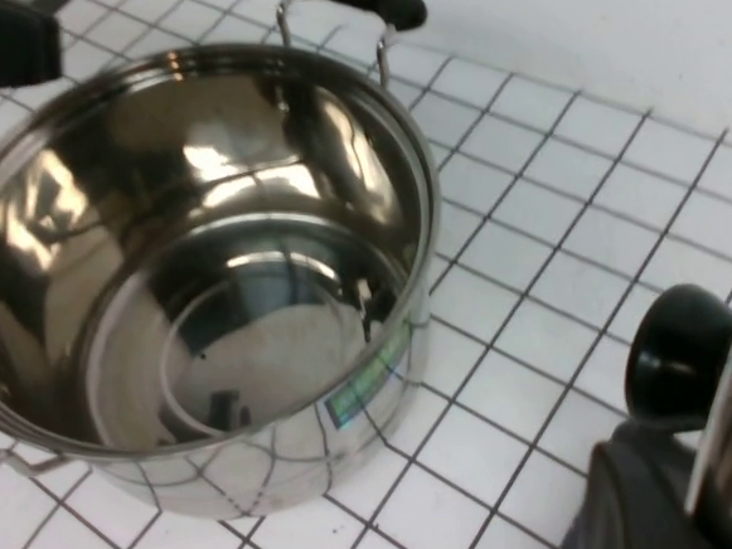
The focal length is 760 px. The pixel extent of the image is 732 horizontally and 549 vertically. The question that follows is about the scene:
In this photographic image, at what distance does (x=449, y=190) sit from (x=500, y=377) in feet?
0.459

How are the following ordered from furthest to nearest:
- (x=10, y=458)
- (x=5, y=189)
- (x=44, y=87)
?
(x=44, y=87) > (x=10, y=458) > (x=5, y=189)

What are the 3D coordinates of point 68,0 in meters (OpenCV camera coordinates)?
(-0.258, -0.238, 0.675)

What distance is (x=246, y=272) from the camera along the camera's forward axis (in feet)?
1.553

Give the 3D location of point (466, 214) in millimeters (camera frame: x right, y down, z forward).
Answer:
(65, -38, 491)

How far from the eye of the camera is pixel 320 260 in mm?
464

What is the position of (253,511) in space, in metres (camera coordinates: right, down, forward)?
(-0.054, 0.116, 0.371)

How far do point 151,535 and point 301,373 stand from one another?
0.115m

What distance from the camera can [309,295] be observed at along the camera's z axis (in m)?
0.461

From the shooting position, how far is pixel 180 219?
454 mm

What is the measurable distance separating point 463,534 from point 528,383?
0.091m

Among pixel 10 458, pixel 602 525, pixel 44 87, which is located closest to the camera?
pixel 602 525

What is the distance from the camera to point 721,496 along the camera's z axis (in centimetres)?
10.9

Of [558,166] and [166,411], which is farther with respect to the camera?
[558,166]

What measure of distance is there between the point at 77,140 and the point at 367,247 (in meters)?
0.164

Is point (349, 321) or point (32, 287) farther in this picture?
point (349, 321)

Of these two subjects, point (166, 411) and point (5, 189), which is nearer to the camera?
point (5, 189)

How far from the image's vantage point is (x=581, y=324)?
1.431 ft

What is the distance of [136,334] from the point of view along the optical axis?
456 mm

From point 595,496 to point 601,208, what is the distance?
0.395 meters

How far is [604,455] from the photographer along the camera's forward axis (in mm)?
109

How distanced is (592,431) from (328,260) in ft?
0.587

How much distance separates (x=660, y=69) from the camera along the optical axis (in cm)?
48.8
